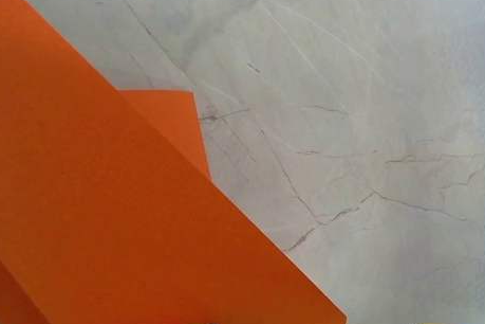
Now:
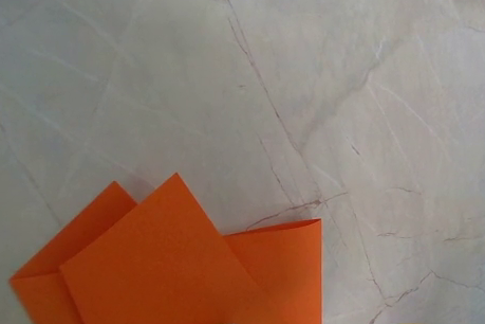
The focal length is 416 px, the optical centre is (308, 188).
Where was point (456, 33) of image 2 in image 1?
out of view
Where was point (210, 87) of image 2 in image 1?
[61, 4]
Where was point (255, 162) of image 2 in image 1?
[128, 77]
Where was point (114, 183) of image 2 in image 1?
out of view
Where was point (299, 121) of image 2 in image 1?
[177, 38]
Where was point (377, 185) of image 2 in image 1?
[288, 103]
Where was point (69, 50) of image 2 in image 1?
out of view
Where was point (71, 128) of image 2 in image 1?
out of view
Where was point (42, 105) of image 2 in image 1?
out of view
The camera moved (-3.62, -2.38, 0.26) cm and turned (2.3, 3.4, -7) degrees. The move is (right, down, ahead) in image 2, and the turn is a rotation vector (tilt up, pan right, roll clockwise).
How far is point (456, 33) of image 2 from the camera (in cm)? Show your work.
Match in image 1: out of view, so can't triangulate
Depth ~ 18.1 cm
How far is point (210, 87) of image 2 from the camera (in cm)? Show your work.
Match in image 1: (61, 4)
Lens distortion: small
Without the rotation = (61, 4) rotated by (-2.3, -3.4, 7) degrees = (56, -13)
Shift in x = 56 - 210 = -154 px
Pixels from centre = 56 - 308 = -252 px
Depth = (focal length * move right - pixels from centre * move ahead) / shift = (416 * (-3.62) - (-252) * 0.26) / (-154) = (-1505.92 - (-65.52)) / (-154) = -1440.4 / (-154) = 9.4 cm
